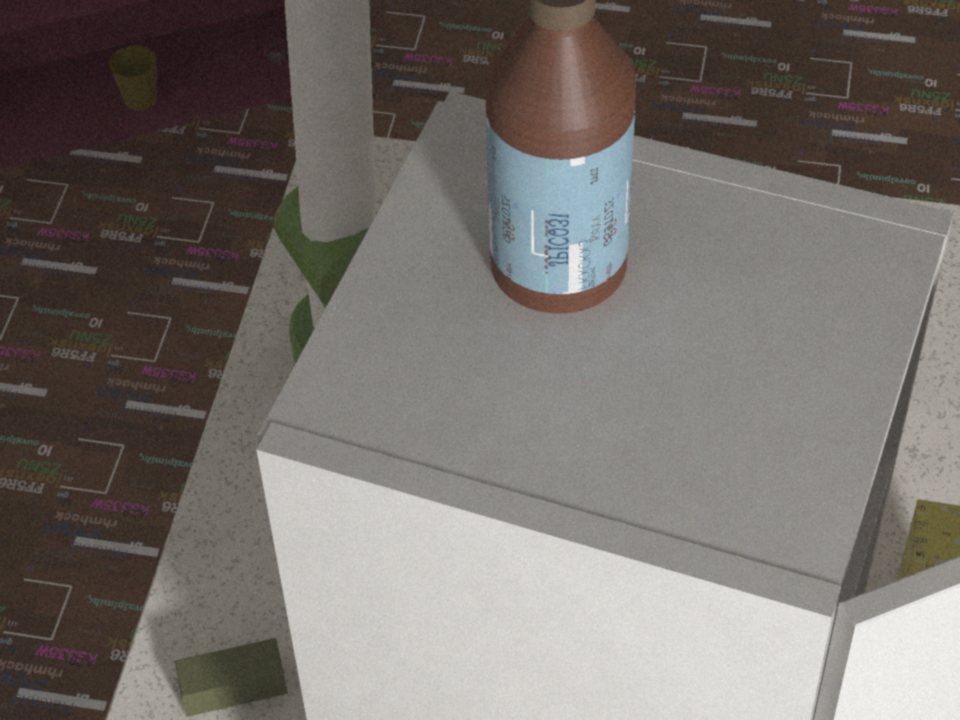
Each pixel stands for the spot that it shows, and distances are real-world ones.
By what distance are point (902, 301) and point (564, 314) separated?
0.545 feet

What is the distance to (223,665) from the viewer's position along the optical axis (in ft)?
4.86

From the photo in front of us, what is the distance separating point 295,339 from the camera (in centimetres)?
166.9

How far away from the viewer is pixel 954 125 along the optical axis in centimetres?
318.6

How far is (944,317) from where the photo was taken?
171.1 centimetres

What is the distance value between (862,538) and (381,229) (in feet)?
1.06

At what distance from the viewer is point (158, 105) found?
3240mm

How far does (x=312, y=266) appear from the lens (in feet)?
5.14

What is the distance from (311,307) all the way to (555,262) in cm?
71.6

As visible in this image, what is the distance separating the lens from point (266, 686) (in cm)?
148.2

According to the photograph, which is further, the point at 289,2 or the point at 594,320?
the point at 289,2

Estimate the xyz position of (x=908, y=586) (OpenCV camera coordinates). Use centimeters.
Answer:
(18.9, 10.0, 88.7)

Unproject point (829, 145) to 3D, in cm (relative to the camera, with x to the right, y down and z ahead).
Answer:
(54.9, -33.7, 316.5)

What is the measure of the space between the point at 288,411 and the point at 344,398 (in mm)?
27

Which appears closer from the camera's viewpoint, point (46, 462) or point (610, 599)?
point (610, 599)

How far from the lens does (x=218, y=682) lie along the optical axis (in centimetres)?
147.2
